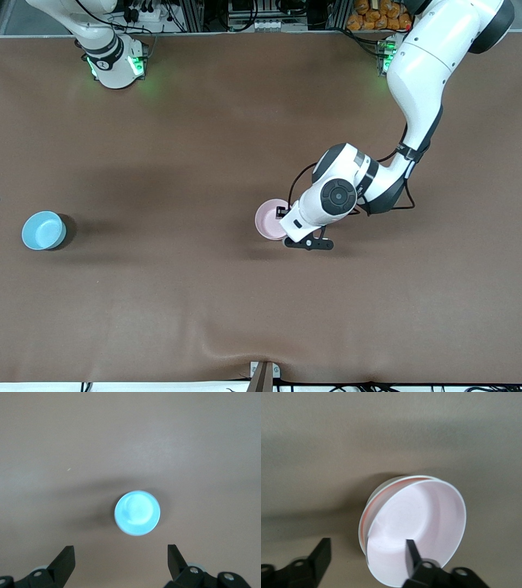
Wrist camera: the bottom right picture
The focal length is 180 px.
Before approaching the white bowl at (382, 490), the arm must first move 1 cm to the right and 6 cm up.
